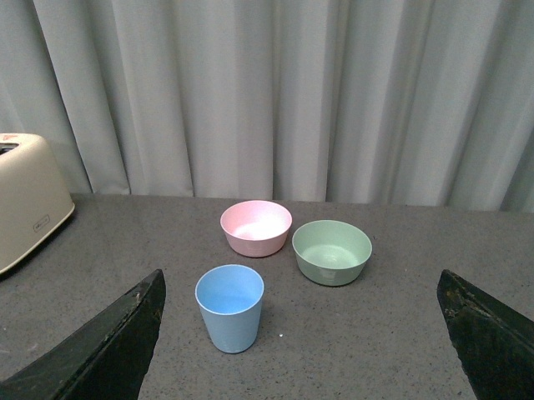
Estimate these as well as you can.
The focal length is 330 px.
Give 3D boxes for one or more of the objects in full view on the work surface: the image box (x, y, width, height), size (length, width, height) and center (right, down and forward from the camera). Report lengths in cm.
- blue cup: [195, 264, 69, 89], [7.5, 7.4, 8.2], [-4.3, 13.4, 39.3] cm

